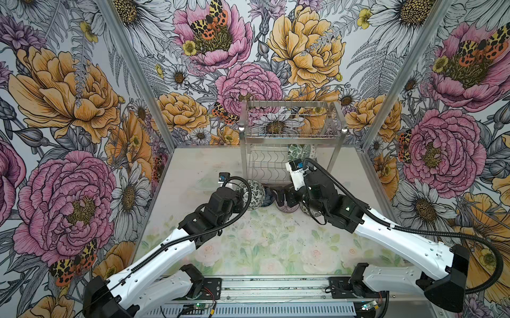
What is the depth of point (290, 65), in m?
0.903
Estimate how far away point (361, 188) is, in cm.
105.6
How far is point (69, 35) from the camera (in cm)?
58.7
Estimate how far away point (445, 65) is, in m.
0.739
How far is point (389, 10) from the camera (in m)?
0.756
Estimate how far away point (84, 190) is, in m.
0.640
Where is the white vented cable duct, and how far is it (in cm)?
(334, 309), 71.9 cm
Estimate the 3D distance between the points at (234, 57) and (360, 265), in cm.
95.0
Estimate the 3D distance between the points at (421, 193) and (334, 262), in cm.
46.9
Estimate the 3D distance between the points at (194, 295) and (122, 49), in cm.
96.1
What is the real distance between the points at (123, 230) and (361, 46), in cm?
124.8
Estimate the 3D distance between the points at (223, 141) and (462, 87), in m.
1.080
